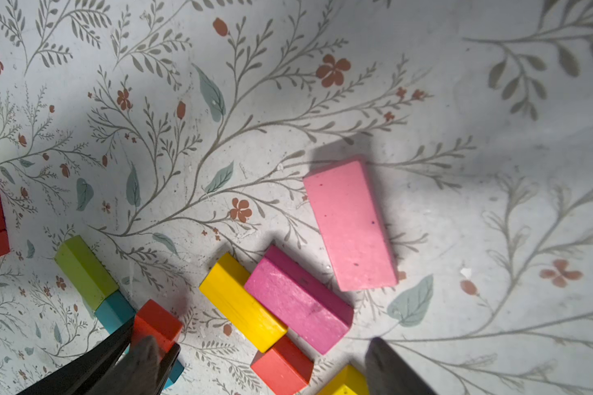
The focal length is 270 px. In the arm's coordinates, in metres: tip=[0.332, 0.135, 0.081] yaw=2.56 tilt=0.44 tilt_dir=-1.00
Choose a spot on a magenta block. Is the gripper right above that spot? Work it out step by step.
Magenta block: pixel (315, 313)
Spot straight below the gripper: (316, 253)
Gap right in the image ≈ 0.005 m
Gap up in the image ≈ -0.028 m
Image right, in the arm's axes = (cos(yaw), sin(yaw)) = (cos(2.56), sin(2.56)) = (-0.836, 0.549)
Image up, in the arm's axes = (-sin(yaw), cos(yaw)) = (-0.549, -0.836)
Move = gap right × image right + gap up × image up = 0.005 × (-0.836, 0.549) + (-0.028) × (-0.549, -0.836) = (0.011, 0.026) m
Goal = tip + move = (0.332, 0.135) + (0.011, 0.026) = (0.343, 0.161) m
Length of the move = √(0.011² + 0.026²) = 0.028 m
Lined up (within 0.02 m)? 0.028 ≥ 0.02, so no
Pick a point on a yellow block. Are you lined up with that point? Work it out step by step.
Yellow block: pixel (223, 289)
Spot straight below the gripper: (316, 253)
Gap right in the image ≈ -0.056 m
Gap up in the image ≈ -0.030 m
Image right, in the arm's axes = (cos(yaw), sin(yaw)) = (cos(2.56), sin(2.56)) = (-0.836, 0.549)
Image up, in the arm's axes = (-sin(yaw), cos(yaw)) = (-0.549, -0.836)
Move = gap right × image right + gap up × image up = -0.056 × (-0.836, 0.549) + (-0.030) × (-0.549, -0.836) = (0.063, -0.006) m
Goal = tip + move = (0.332, 0.135) + (0.063, -0.006) = (0.395, 0.129) m
Length of the move = √(0.063² + (-0.006)²) = 0.063 m
Lined up (within 0.02 m)? 0.063 ≥ 0.02, so no
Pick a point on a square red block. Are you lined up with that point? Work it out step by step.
Square red block: pixel (283, 366)
Spot straight below the gripper: (316, 253)
Gap right in the image ≈ -0.013 m
Gap up in the image ≈ -0.072 m
Image right, in the arm's axes = (cos(yaw), sin(yaw)) = (cos(2.56), sin(2.56)) = (-0.836, 0.549)
Image up, in the arm's axes = (-sin(yaw), cos(yaw)) = (-0.549, -0.836)
Move = gap right × image right + gap up × image up = -0.013 × (-0.836, 0.549) + (-0.072) × (-0.549, -0.836) = (0.050, 0.053) m
Goal = tip + move = (0.332, 0.135) + (0.050, 0.053) = (0.382, 0.188) m
Length of the move = √(0.050² + 0.053²) = 0.073 m
Lined up (within 0.02 m)? 0.073 ≥ 0.02, so no
